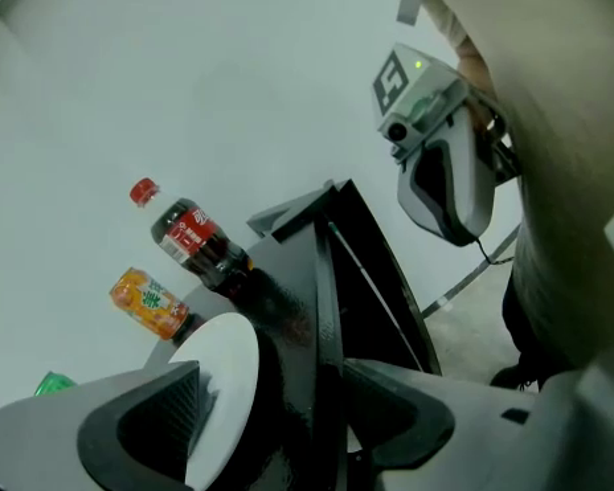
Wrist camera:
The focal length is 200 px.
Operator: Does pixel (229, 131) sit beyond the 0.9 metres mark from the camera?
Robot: no
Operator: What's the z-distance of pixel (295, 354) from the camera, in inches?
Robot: Its depth is about 4.3 inches.
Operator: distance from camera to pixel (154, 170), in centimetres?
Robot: 46.3 centimetres or so.
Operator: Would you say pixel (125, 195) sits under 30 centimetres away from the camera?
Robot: no
